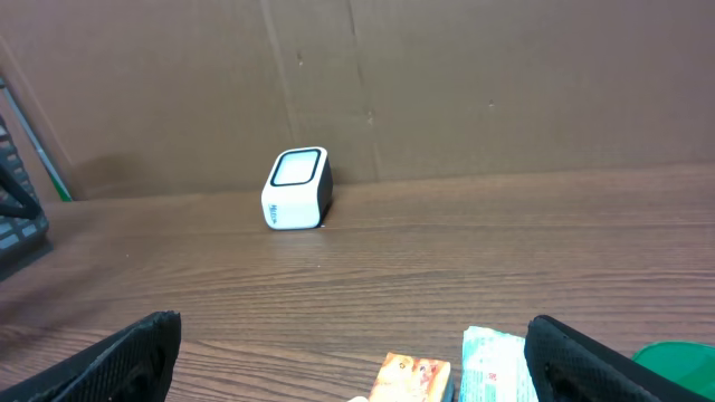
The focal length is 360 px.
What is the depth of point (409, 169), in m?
0.634
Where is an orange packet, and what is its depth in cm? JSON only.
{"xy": [413, 376], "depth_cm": 26.0}
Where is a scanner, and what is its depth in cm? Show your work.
Location: (297, 187)
Opposite edges: (264, 188), (332, 188)
Size in the image = 332 - 264 = 68 px
Physical size ≈ 10.8 cm
Depth = focal length · physical size / size in the image = 360 · 10.8 / 68 = 57.2 cm
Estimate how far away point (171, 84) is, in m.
0.690
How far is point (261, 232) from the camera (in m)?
0.564
